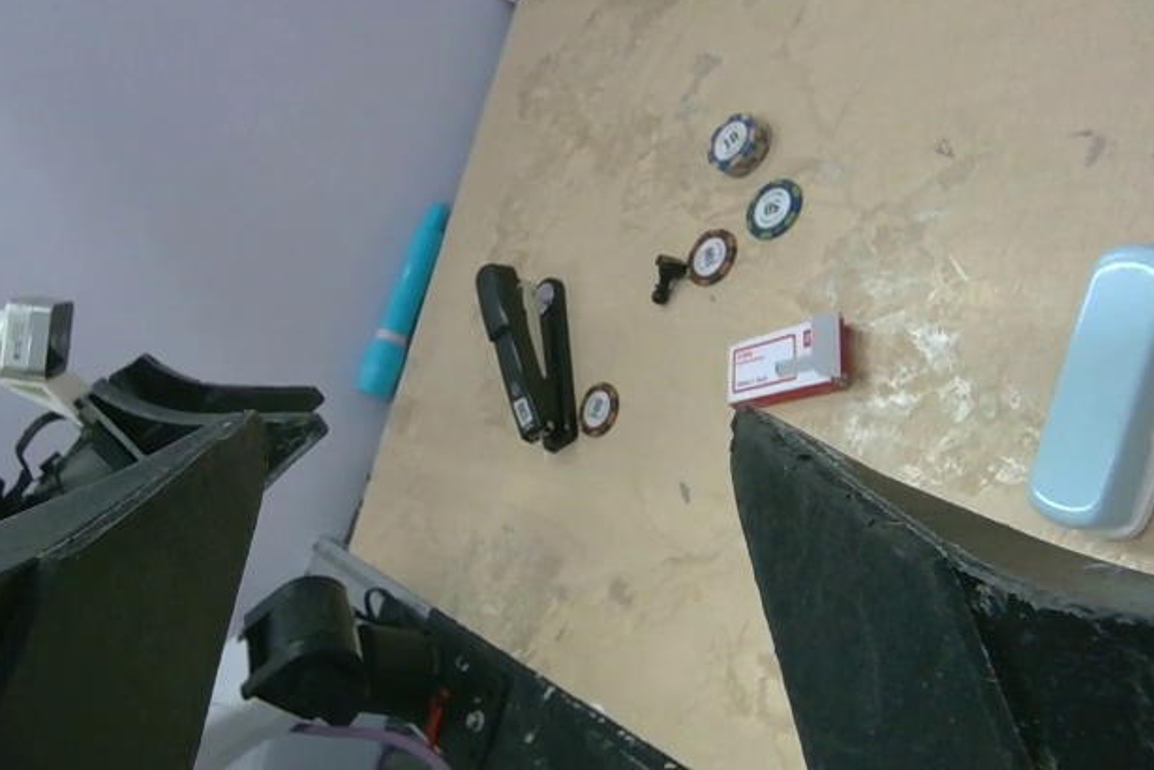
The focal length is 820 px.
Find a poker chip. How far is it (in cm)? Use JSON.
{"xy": [774, 207], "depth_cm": 50.3}
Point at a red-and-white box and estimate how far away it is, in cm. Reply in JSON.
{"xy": [785, 365], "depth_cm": 44.5}
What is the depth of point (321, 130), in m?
0.89
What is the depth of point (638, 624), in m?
0.49
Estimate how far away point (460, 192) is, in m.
0.90
